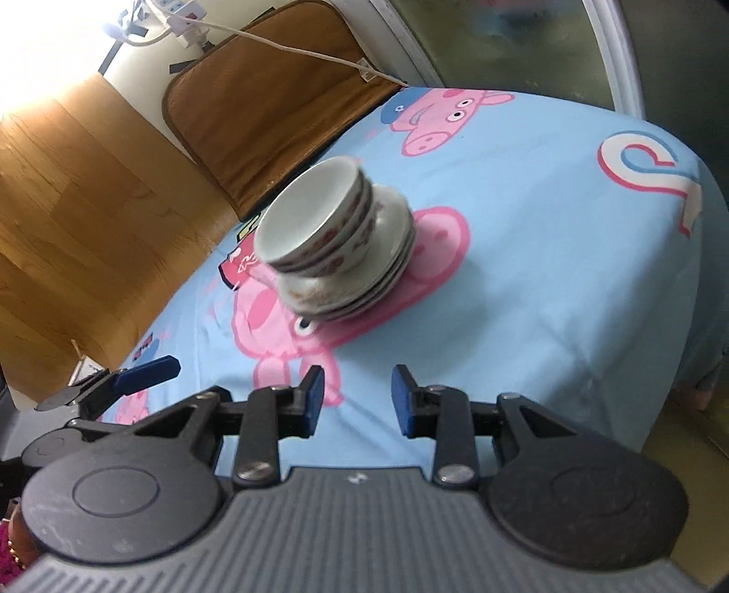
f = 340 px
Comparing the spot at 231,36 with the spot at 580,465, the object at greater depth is the spot at 231,36.
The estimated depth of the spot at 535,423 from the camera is 7.6 centimetres.
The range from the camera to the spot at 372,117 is 46.1 centimetres.
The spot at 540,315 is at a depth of 17.0 centimetres.
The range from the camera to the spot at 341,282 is 23.3 centimetres.
